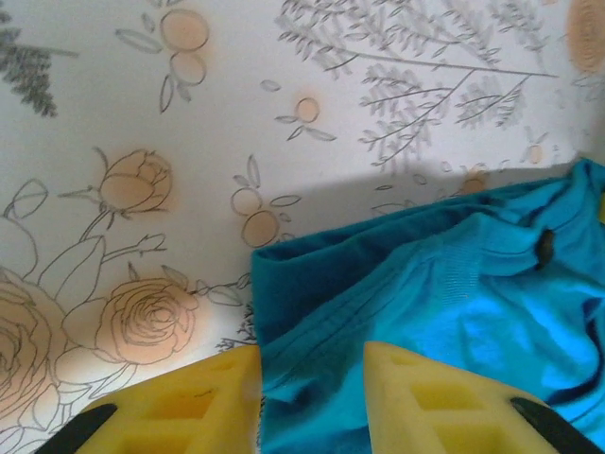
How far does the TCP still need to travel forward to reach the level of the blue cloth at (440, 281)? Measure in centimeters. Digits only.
3.2

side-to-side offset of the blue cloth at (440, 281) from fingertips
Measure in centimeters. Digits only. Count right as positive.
+4.2

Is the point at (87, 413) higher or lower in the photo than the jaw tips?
lower

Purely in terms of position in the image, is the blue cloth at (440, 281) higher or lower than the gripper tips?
higher

